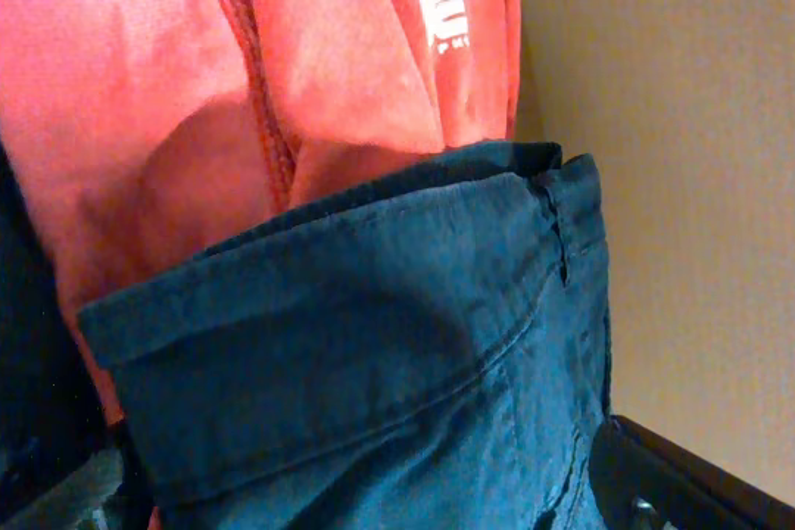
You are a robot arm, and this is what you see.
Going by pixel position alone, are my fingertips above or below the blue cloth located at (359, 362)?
below
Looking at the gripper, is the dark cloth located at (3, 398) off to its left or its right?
left
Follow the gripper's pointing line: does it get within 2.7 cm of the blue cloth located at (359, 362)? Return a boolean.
true
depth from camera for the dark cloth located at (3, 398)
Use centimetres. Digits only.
8.2
